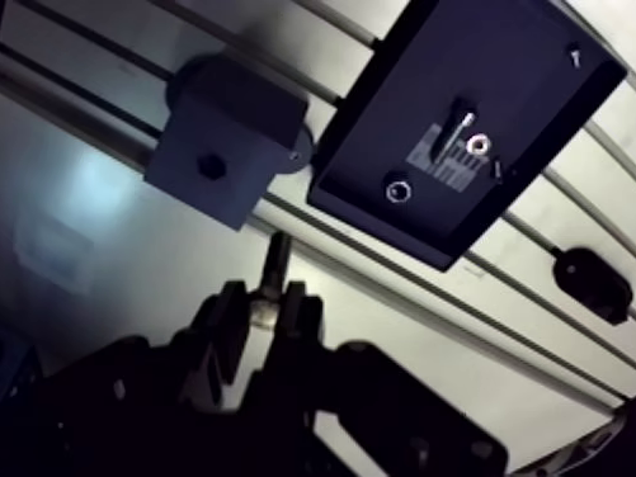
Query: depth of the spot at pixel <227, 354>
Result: Roughly 146 millimetres.
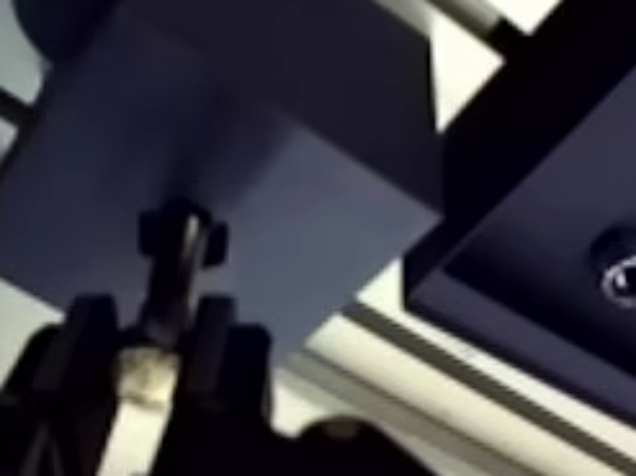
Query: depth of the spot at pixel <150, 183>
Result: Roughly 190 millimetres.
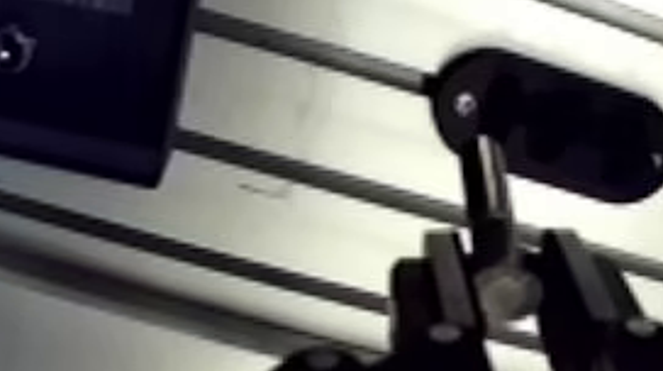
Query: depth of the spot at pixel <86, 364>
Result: Roughly 403 millimetres.
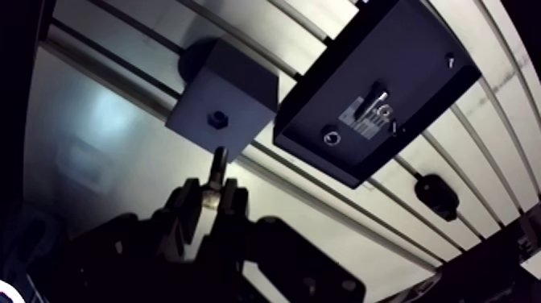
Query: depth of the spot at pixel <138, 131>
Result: Roughly 352 millimetres.
